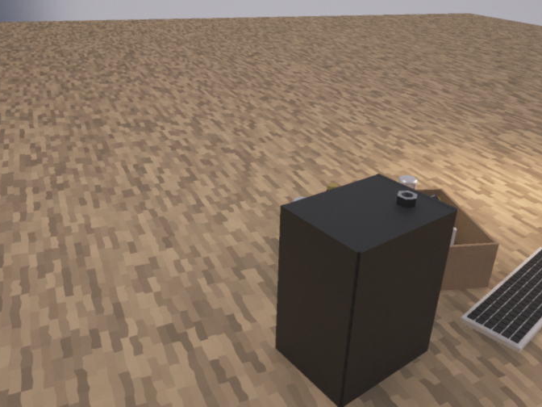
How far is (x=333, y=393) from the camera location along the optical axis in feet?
2.888

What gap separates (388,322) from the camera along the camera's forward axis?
2.835 ft

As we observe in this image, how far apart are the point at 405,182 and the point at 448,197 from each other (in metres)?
0.122

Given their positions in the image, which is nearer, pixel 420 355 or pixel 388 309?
pixel 388 309

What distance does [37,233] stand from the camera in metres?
1.377

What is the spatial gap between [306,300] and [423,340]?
0.893 feet

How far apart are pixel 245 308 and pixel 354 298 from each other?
0.394m

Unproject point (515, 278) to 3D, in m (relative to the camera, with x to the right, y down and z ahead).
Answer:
(0.588, 0.179, 1.208)

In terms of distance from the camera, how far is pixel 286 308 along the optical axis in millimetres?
933

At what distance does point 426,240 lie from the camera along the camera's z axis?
2.747ft

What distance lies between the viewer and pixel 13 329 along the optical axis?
1.040 meters

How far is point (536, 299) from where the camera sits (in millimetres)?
1136

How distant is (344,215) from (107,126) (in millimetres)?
1600

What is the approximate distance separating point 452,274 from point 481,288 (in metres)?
0.091

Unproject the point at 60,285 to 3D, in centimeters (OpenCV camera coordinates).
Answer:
(-47.7, 18.6, 117.5)

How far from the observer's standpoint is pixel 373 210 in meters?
0.856

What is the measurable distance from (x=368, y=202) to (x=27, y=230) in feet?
3.186

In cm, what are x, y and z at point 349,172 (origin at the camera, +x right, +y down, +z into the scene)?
(28.0, -11.0, 180.0)

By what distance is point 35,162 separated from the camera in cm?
180.6
